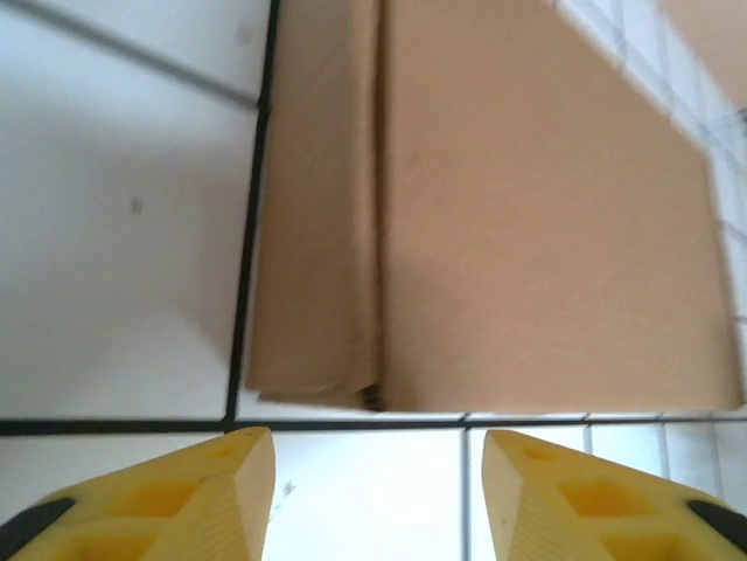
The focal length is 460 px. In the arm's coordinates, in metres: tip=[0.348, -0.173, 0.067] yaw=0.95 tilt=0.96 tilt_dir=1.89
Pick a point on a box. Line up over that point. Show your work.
Box: at (525, 222)
Where the gripper would land: (259, 438)
Offset right in the picture: about 0.056 m
Offset up in the picture: about 0.064 m
Picture right, in the arm's axes = (cos(yaw), sin(yaw)) = (cos(0.95), sin(0.95)) = (0.582, 0.813)
Picture up, in the arm's axes = (-sin(yaw), cos(yaw)) = (-0.813, 0.582)
Move = offset right * picture right + offset up * picture up = 0.056 * (0.582, 0.813) + 0.064 * (-0.813, 0.582) = (-0.019, 0.083) m
Target = tip + move = (0.348, -0.173) + (-0.019, 0.083) = (0.329, -0.090) m
Distance to move = sqrt((-0.019)^2 + 0.083^2) = 0.085 m
Lined up before moving (within 0.02 m)? 0.085 >= 0.02, so no
